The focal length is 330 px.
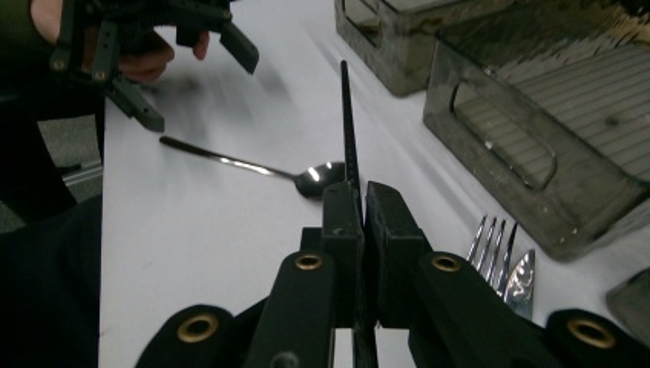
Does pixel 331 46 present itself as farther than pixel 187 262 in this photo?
Yes

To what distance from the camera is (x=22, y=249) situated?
0.984ft

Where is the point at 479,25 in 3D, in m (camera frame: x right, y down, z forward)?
(0.111, -0.114, 0.238)

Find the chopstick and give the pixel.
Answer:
[347,131]

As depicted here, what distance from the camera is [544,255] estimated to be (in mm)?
198

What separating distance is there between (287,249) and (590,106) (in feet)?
0.892

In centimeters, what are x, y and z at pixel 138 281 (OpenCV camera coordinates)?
(-11.9, 6.2, 21.3)

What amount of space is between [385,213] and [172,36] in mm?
434

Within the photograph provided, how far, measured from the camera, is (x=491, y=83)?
19.1 cm

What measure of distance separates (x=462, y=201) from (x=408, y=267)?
0.172m

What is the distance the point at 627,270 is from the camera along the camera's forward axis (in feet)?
0.615

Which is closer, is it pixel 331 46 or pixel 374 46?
pixel 374 46

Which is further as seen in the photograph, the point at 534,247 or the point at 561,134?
the point at 534,247

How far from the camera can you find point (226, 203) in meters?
0.246

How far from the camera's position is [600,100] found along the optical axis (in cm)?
27.6

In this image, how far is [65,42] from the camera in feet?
0.724

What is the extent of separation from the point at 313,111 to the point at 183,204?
0.449ft

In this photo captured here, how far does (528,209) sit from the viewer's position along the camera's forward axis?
198 mm
